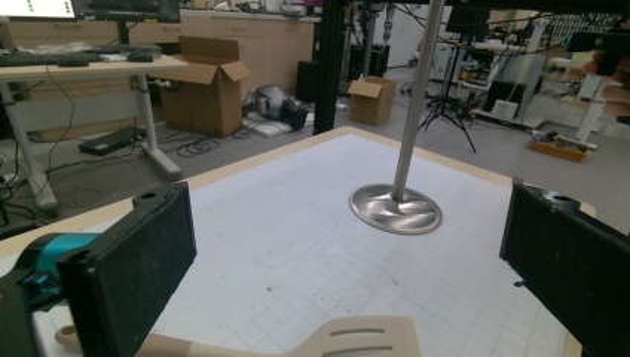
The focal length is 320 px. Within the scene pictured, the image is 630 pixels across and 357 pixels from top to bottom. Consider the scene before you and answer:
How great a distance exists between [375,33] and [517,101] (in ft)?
6.040

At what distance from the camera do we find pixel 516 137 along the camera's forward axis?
3030 millimetres

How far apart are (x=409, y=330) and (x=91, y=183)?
192.3 cm

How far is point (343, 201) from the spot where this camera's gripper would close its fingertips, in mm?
420

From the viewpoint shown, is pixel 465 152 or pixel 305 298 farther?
pixel 465 152

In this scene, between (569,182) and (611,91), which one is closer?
(611,91)

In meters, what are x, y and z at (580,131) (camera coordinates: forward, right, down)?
(3.041, 2.520, -0.444)

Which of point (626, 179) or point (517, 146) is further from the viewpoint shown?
point (517, 146)

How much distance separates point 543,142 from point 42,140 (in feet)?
12.503

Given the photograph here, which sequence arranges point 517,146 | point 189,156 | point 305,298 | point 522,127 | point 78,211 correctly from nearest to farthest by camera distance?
point 305,298
point 78,211
point 189,156
point 517,146
point 522,127

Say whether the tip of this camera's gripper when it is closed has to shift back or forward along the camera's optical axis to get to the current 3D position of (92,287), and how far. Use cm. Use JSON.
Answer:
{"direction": "back", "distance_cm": 6.7}

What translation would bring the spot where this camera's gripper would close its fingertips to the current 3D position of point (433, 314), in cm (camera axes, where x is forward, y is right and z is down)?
(22.5, 11.5, 13.6)

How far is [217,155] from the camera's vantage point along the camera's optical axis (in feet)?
7.085

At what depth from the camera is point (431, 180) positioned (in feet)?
2.040

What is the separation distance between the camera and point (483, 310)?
13.71 inches

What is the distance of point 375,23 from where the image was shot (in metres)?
3.732

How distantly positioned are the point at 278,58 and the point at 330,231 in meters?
3.225

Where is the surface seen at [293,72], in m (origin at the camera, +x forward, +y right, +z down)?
(3.606, -0.245, -1.187)

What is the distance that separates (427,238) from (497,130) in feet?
10.592

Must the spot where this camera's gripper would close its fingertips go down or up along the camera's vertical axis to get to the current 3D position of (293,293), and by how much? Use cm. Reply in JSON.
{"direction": "down", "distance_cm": 11.8}

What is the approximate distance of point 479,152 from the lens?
257.9cm

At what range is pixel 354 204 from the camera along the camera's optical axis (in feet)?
1.692

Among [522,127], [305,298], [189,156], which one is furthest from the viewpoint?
[522,127]

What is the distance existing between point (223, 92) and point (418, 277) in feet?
7.232

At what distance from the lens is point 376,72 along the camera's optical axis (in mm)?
3864

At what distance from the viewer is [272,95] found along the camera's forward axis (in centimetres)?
272.1

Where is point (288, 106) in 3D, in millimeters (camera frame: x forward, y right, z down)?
(2700, -220, -601)
